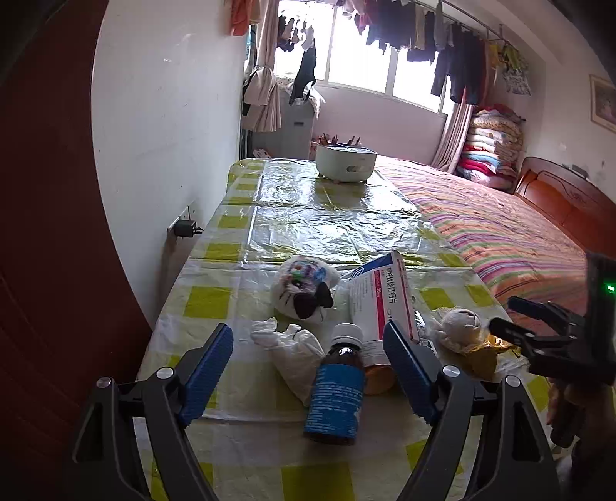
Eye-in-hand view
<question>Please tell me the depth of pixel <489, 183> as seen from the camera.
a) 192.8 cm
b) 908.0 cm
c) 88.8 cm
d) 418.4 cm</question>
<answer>a)</answer>
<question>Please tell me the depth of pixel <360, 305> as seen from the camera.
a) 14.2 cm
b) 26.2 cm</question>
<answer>b)</answer>
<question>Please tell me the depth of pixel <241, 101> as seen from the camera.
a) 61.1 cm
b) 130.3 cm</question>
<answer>b)</answer>
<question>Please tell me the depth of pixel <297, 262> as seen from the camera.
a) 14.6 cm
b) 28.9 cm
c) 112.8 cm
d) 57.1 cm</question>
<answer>b)</answer>
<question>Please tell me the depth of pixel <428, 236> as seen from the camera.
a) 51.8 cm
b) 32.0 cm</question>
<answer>a)</answer>
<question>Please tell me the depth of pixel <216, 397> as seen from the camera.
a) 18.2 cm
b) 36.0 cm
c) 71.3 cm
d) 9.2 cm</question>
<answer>a)</answer>
